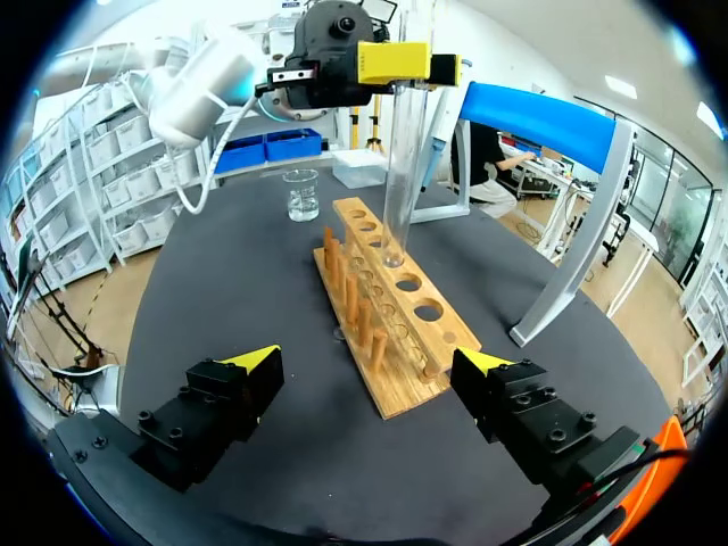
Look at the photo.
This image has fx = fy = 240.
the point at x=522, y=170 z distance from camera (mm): 2477
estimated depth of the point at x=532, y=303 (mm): 283
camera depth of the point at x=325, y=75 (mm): 137
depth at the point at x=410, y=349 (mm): 219
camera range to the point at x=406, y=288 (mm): 303
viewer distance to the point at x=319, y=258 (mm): 324
